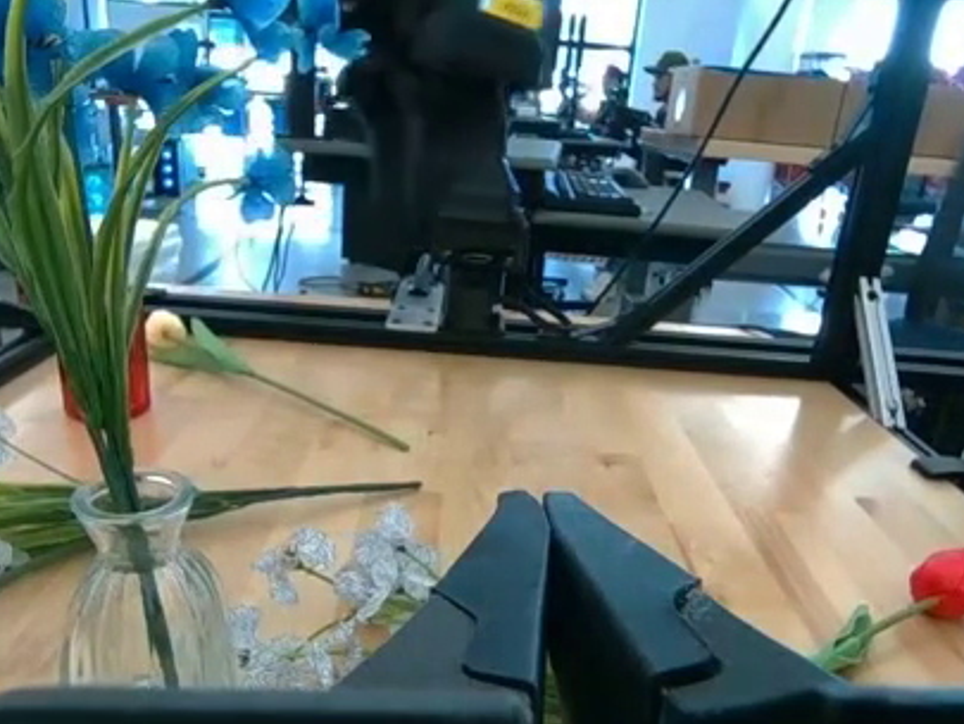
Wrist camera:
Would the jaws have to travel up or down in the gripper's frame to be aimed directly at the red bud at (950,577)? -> Down
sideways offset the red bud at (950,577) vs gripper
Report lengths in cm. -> Right 23.6 cm
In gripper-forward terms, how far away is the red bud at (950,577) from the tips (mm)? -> 246 mm
